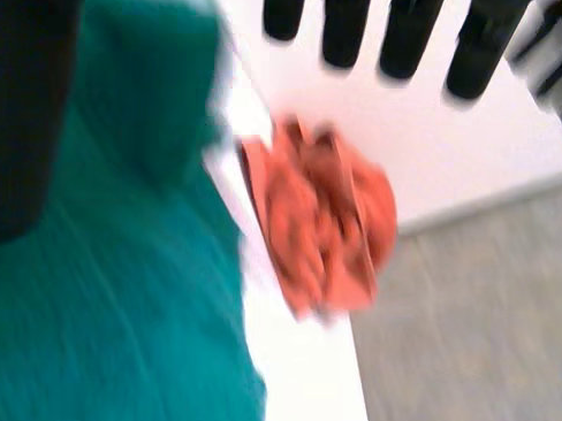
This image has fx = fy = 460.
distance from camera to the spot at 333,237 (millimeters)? It's about 433 mm away.
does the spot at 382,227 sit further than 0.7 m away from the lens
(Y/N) N
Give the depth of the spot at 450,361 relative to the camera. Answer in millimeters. Roughly 611 mm.
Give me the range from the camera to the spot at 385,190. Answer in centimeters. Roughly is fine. 52 cm.
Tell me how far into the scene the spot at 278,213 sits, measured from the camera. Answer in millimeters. I'd say 414 mm.
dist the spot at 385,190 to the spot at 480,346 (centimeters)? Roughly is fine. Around 27 cm.
